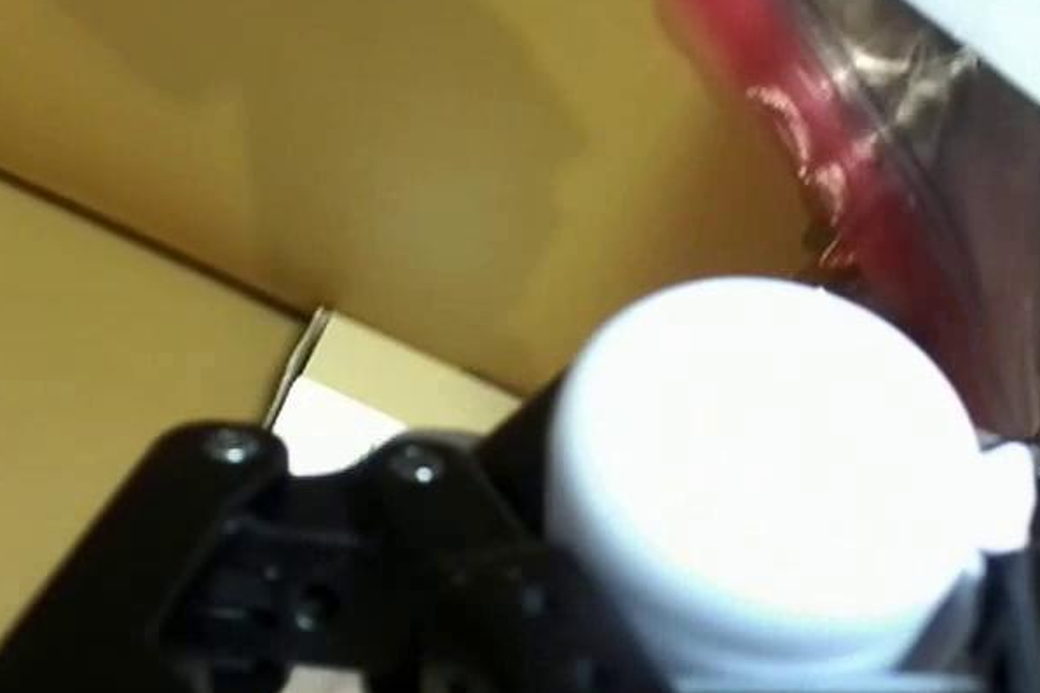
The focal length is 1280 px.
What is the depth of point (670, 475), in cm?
10.8
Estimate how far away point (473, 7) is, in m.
0.415
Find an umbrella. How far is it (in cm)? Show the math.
Location: (770, 475)
Edge pixels: (610, 322), (920, 636)
Size in the image = √((920 - 610)² + (636 - 322)²) = 441 px
Actual size ≈ 3.8 cm
Depth = focal length · actual size / size in the image = 1280 · 3.8 / 441 = 11.0 cm
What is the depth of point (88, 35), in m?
0.467
